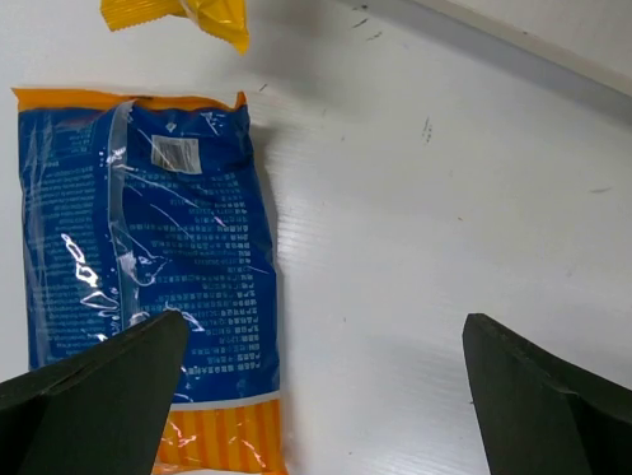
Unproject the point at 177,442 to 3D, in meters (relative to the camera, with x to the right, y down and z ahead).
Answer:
(-0.086, 0.127, 0.308)

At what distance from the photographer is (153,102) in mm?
321

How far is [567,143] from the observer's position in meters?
0.326

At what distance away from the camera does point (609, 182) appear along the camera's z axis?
0.320 metres

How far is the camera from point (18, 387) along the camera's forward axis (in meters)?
0.090

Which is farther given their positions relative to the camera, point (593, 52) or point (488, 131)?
point (488, 131)

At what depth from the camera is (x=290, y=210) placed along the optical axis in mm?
346

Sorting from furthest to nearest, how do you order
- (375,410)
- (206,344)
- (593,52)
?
(375,410) > (206,344) > (593,52)

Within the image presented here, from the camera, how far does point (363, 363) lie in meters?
0.332

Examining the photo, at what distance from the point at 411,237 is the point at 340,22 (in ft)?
0.519

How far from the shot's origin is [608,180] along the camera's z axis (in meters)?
0.320

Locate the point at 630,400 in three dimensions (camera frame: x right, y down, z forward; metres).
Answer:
(0.053, 0.027, 0.079)

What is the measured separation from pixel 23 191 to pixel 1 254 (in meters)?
0.053

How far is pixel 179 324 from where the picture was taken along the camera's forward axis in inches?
5.91

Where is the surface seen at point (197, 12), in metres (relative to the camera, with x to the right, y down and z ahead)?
(-0.060, -0.115, 0.262)

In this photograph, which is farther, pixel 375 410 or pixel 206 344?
pixel 375 410

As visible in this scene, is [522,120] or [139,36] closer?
[522,120]

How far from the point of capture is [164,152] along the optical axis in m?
0.314

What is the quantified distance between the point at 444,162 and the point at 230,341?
183mm

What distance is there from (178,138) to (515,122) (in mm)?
220

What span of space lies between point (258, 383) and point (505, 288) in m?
0.172

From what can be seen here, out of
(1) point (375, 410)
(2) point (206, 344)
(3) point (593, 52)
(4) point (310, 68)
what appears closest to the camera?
(3) point (593, 52)

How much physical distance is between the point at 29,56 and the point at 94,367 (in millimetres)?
361
